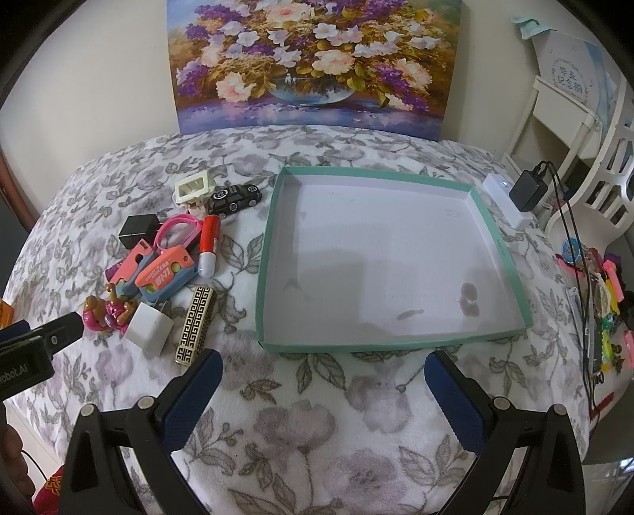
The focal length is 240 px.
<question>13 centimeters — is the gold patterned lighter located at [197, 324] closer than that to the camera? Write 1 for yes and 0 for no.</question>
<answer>0</answer>
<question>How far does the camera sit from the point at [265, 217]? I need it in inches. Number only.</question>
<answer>11.5</answer>
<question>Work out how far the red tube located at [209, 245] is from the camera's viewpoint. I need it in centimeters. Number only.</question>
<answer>24.5</answer>
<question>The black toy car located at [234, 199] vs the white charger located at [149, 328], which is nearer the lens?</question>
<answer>white charger</answer>
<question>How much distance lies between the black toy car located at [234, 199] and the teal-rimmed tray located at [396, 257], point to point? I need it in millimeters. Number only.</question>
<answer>209</answer>
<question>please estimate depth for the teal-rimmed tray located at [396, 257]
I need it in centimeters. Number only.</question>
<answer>26.5</answer>
